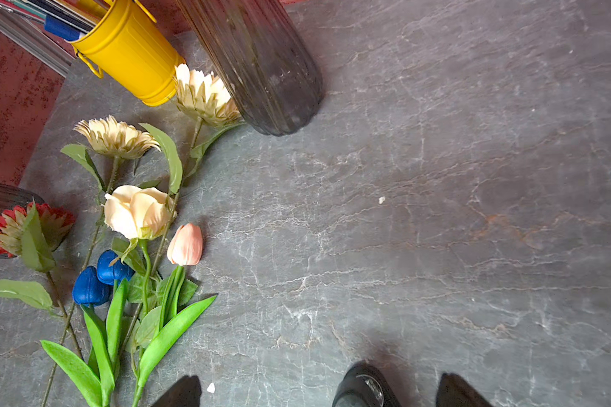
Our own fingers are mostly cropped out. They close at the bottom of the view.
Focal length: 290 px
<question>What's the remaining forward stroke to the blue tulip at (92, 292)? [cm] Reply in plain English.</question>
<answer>Ignoring sideways offset, the blue tulip at (92, 292) is ahead of the fingertips along the gripper's axis by 21.2 centimetres.</answer>
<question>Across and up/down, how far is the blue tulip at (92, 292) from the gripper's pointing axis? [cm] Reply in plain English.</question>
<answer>The in-plane displacement from the gripper axis to the blue tulip at (92, 292) amounts to 27.0 centimetres left and 12.7 centimetres down.</answer>
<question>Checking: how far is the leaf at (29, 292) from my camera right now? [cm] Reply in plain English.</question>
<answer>The camera depth at the leaf at (29, 292) is 34.4 centimetres.</answer>
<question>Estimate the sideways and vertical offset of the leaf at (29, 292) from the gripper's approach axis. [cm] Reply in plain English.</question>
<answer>To center the leaf at (29, 292) on the tool axis, the gripper moves 34.5 centimetres left and 12.7 centimetres down.</answer>
